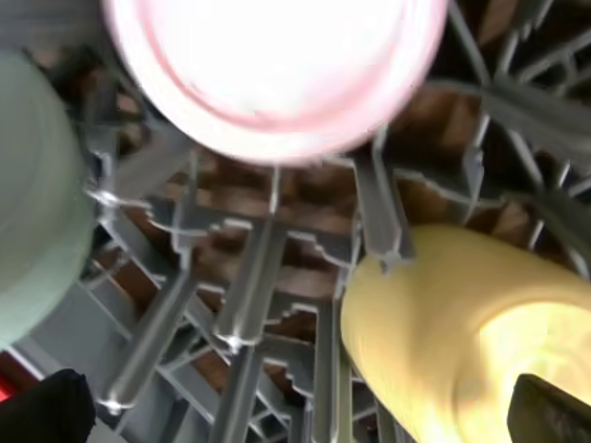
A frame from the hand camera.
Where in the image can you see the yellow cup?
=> (497, 356)
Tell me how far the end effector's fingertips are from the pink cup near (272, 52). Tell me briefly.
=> Something like 6.7 cm.
